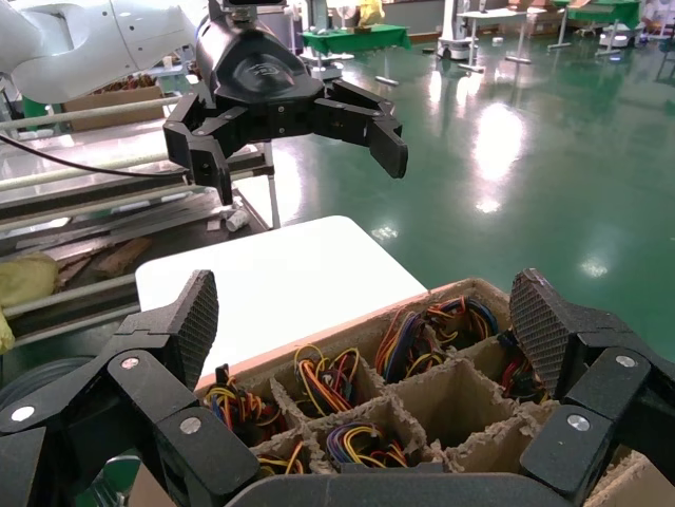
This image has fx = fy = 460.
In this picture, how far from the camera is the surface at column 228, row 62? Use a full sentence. The surface at column 228, row 62 appears at a camera distance of 308 mm.
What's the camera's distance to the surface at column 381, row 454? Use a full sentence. Measured from the camera, the surface at column 381, row 454 is 419 mm away.
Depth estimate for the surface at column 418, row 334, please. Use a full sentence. The estimated depth of the surface at column 418, row 334 from the camera is 524 mm.
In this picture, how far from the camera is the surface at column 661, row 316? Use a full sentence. The camera is separated from the surface at column 661, row 316 by 1954 mm.
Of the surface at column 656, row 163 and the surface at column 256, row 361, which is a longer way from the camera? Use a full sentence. In this photo, of the surface at column 656, row 163 and the surface at column 256, row 361, the more distant one is the surface at column 656, row 163.
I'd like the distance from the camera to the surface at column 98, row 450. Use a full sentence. The estimated depth of the surface at column 98, row 450 from the camera is 93 mm.
